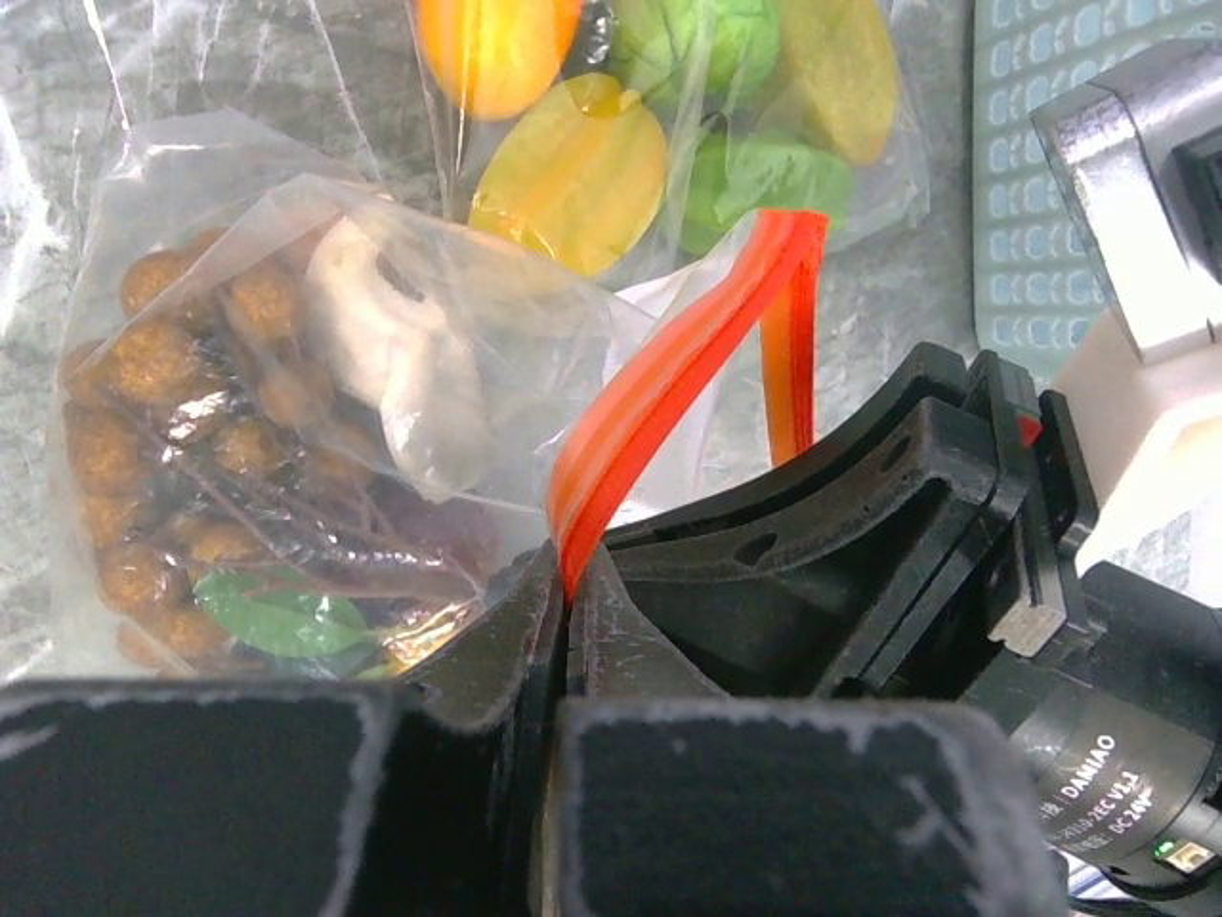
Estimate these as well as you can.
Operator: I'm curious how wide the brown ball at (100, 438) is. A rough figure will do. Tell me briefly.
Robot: The brown ball at (100, 438): about 24 mm.
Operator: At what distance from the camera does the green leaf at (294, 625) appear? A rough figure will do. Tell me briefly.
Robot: Estimated at 273 mm.
